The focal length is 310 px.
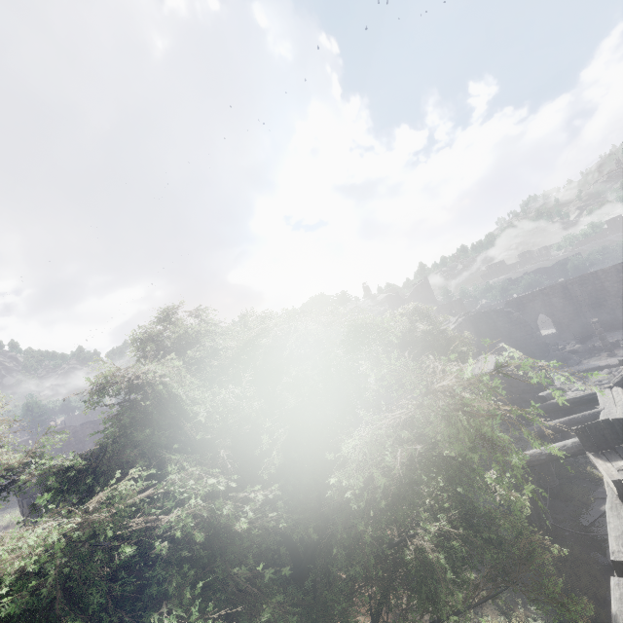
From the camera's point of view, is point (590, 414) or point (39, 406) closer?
point (590, 414)

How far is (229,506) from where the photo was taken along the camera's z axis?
280 cm

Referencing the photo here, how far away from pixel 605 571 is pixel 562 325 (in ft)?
126

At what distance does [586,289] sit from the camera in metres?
36.4

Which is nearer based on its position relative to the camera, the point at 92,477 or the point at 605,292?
the point at 92,477

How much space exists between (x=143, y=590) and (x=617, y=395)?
1389 cm

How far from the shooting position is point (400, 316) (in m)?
17.7

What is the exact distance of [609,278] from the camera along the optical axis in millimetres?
35188

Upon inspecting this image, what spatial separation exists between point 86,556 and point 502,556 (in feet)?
15.1

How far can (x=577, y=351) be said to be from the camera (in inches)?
1168

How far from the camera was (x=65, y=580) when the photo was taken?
2.14m

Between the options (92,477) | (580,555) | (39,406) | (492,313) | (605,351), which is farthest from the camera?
(39,406)

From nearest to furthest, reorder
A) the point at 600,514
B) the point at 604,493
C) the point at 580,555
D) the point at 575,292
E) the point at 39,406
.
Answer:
the point at 580,555
the point at 600,514
the point at 604,493
the point at 575,292
the point at 39,406

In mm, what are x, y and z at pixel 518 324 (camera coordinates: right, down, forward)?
(21790, 1384, 32812)

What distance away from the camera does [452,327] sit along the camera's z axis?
29.9m

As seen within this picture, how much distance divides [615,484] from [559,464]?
8.51m

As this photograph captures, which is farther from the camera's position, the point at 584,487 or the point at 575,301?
the point at 575,301

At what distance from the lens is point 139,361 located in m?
7.81

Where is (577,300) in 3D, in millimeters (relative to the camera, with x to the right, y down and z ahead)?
(31410, -1321, 36750)

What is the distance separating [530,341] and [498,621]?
31.8 meters

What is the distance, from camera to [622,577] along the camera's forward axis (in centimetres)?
471

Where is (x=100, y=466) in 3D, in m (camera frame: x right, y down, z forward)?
(-2.66, 1.96, 3.93)

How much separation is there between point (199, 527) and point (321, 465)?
7.23 feet
